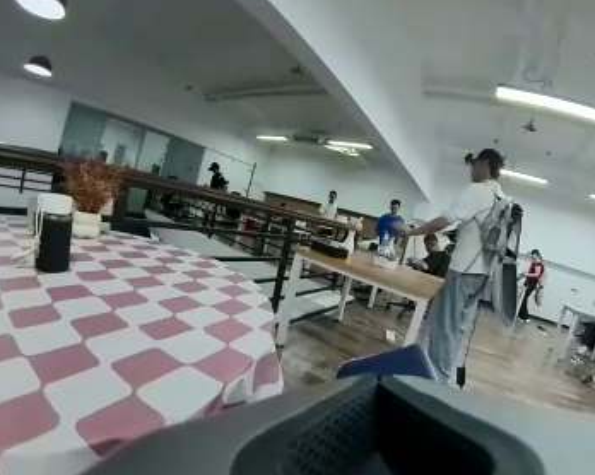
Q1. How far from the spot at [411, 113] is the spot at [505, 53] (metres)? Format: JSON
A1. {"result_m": 1.6}

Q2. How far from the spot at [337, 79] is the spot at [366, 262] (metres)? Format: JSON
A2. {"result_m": 1.6}

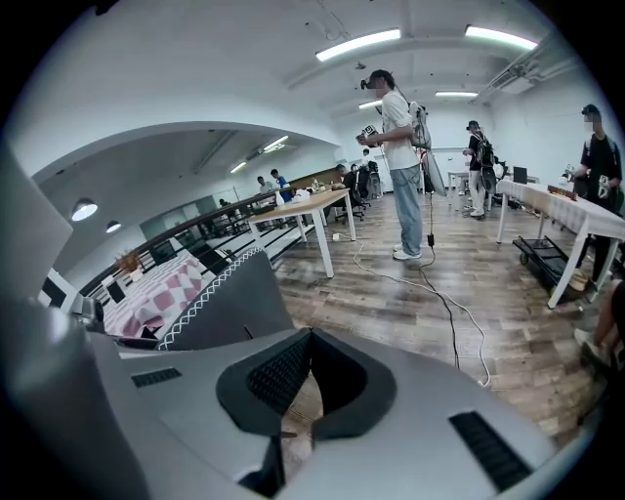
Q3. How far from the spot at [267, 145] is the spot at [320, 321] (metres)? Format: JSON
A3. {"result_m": 6.0}

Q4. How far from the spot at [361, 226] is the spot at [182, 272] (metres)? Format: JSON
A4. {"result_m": 2.6}

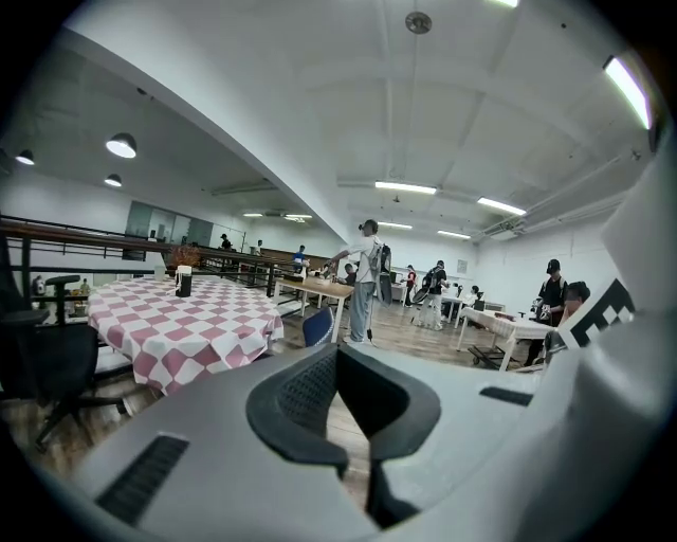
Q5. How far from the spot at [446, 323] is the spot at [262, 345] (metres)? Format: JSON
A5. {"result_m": 4.9}

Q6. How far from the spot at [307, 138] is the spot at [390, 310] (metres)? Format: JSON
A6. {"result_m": 4.8}

